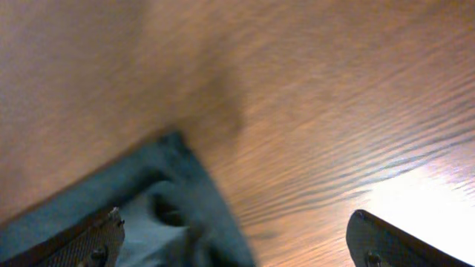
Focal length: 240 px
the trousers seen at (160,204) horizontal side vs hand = left
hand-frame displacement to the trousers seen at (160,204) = 6.5 cm to the left, then 7.2 cm down, then 9.2 cm forward
